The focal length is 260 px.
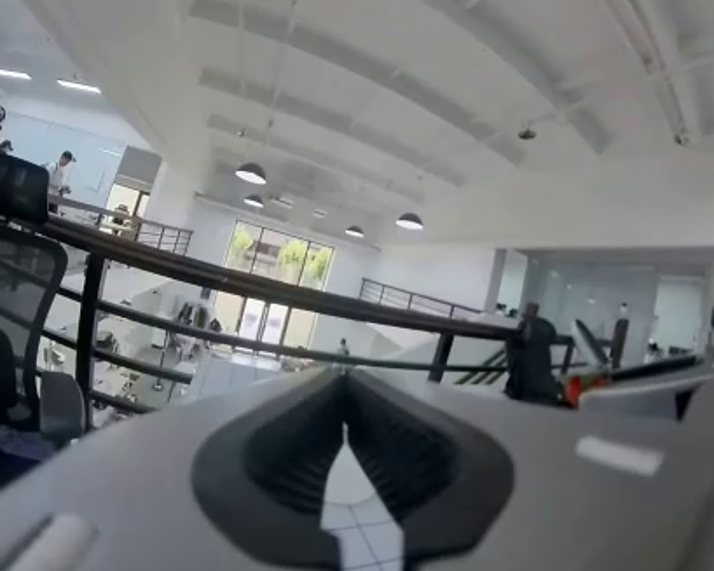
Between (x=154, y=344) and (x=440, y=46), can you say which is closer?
(x=440, y=46)

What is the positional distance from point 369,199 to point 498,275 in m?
3.611

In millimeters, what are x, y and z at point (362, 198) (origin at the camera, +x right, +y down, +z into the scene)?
(153, -2248, 6509)

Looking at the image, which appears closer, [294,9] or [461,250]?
[294,9]

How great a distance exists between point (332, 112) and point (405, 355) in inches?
157.05

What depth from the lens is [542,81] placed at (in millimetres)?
2013

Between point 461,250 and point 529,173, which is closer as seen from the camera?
point 529,173

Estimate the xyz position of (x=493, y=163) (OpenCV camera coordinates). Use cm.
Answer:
(252.6, -213.9, 417.3)

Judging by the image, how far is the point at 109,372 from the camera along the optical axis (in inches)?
150.92

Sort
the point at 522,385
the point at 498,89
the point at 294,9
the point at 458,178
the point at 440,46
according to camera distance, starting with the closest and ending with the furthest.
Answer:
the point at 522,385 → the point at 294,9 → the point at 440,46 → the point at 498,89 → the point at 458,178

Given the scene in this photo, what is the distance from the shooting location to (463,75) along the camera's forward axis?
2480 mm

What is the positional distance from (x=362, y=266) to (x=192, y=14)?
6389 mm

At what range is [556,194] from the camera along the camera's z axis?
3628 mm

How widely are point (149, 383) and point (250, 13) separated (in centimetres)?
673.3

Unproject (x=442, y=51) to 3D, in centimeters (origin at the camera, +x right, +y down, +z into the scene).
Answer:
(102.5, -257.2, 217.6)

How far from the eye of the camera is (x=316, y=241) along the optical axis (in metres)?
6.633

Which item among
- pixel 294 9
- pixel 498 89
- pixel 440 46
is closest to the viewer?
pixel 294 9

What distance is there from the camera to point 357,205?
6.742 m

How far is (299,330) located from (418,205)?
15.291ft

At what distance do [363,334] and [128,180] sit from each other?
6240 mm

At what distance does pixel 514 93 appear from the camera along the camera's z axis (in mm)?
2496

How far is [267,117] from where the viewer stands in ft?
13.330

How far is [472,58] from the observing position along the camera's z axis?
2159mm
